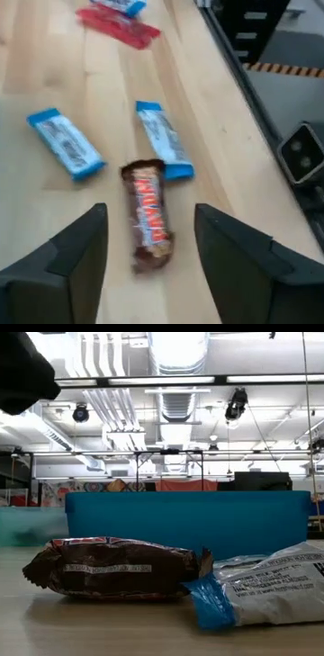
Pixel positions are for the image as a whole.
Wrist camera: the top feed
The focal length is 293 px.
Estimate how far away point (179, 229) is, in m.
0.242
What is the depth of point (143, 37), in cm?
38.9
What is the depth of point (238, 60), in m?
0.382
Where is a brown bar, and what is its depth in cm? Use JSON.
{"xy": [148, 214], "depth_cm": 21.7}
